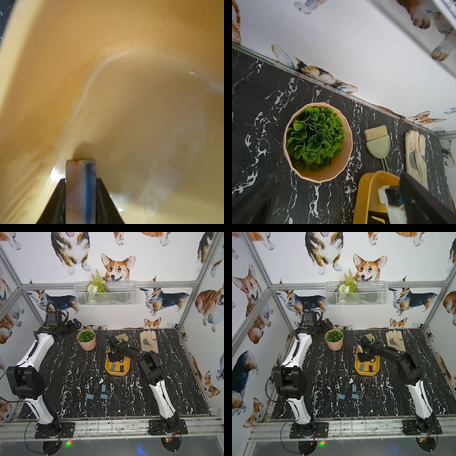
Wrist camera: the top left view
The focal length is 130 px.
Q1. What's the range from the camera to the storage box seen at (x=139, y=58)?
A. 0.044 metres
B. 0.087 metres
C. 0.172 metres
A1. B

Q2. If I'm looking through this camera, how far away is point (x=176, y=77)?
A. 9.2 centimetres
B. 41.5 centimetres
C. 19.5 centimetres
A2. A

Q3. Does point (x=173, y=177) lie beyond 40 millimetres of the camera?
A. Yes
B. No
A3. A

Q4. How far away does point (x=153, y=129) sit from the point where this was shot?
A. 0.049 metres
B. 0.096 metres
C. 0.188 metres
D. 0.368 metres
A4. B

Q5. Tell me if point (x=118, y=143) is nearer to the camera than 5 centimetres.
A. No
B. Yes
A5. A

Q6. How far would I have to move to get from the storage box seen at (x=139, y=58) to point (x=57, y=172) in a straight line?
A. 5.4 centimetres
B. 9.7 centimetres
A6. B

